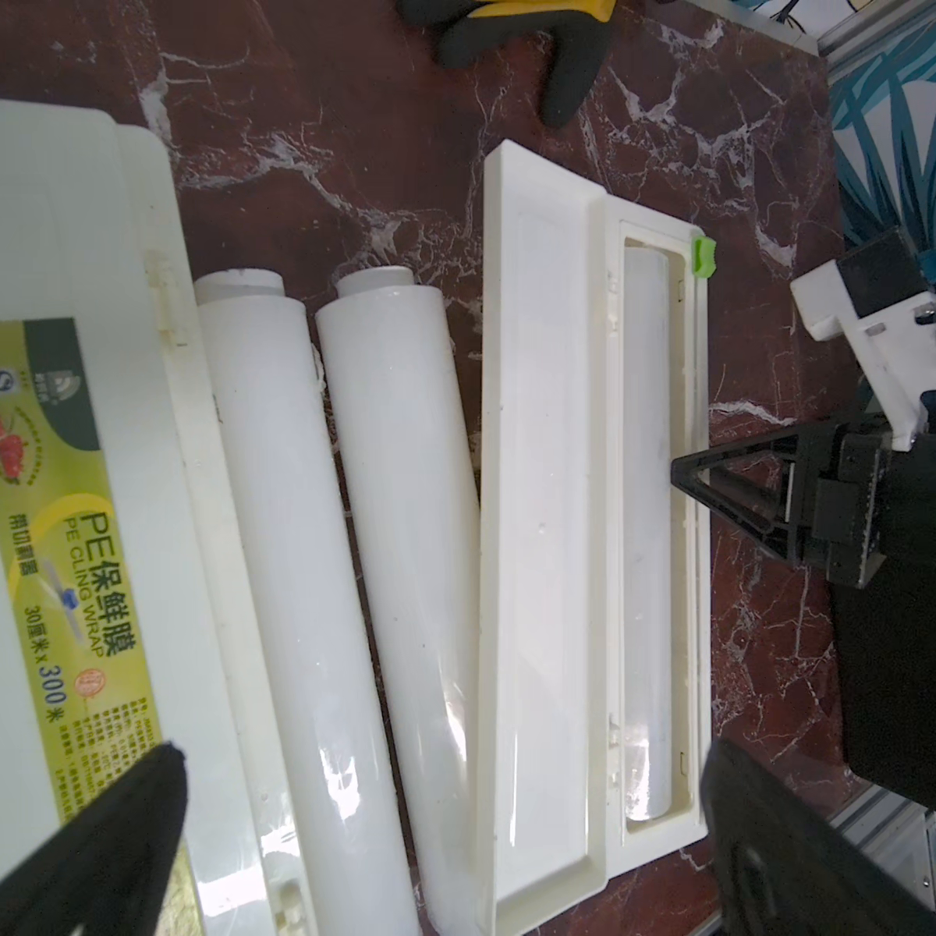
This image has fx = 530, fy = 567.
Operator: Is the milky plastic wrap roll at (383, 329) right of the gripper or left of it? Tell me briefly.
Robot: Left, judging by the image.
Operator: Which way and how far, on each of its three axes, should the hand travel to reach the label at (24, 381) (mm)? Answer in a sentence.
Robot: The fingertips need to go 124 mm to the left, 39 mm up and 88 mm forward.
Operator: What forward advance puts the fingertips level with the milky plastic wrap roll at (383, 329) (mm)? Tell me briefly.
Robot: About 182 mm along the axis.
